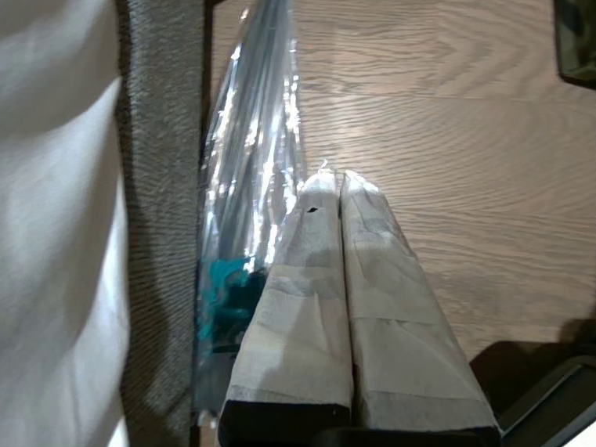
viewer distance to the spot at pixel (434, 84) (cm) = 59.1
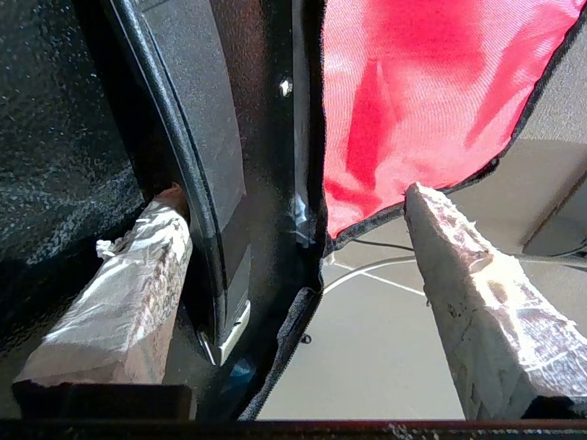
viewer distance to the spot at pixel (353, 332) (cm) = 66.3
